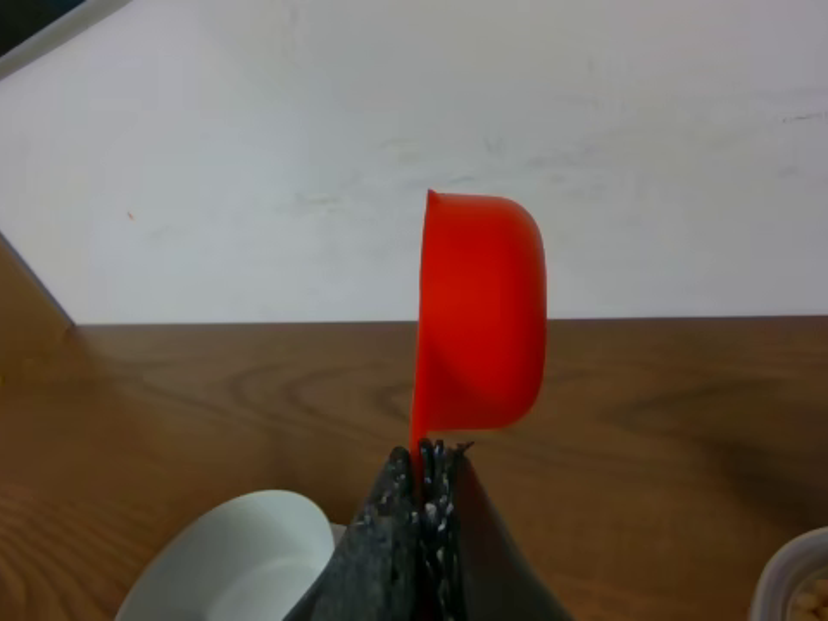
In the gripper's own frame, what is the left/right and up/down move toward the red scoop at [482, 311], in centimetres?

Right 1.2 cm, then up 2.9 cm.

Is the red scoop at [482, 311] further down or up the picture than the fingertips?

Up.

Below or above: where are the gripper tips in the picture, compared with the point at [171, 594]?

Above.

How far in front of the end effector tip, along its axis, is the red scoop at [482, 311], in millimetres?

19 mm.

